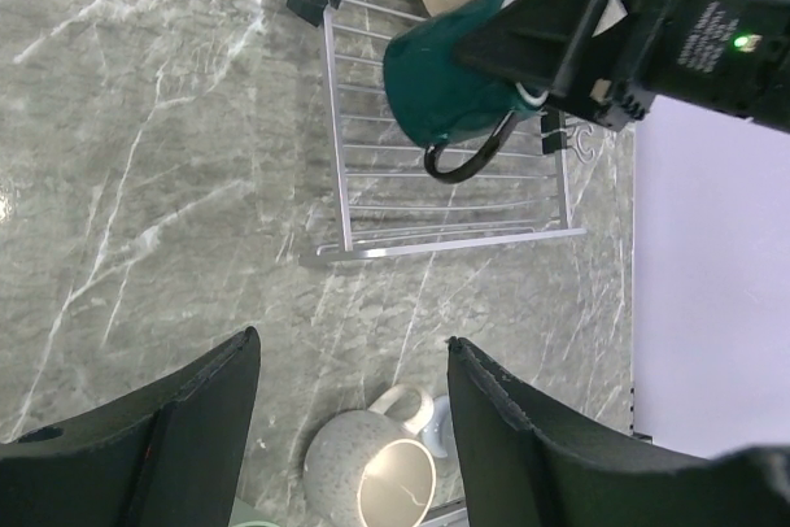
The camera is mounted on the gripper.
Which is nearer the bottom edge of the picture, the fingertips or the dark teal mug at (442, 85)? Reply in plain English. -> The fingertips are closer to the bottom edge than the dark teal mug at (442, 85).
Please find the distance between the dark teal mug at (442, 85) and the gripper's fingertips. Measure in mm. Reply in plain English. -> The separation between the fingertips and the dark teal mug at (442, 85) measures 228 mm.
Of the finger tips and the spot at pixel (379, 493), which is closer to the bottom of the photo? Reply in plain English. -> The spot at pixel (379, 493) is nearer the bottom of the photo than the finger tips.
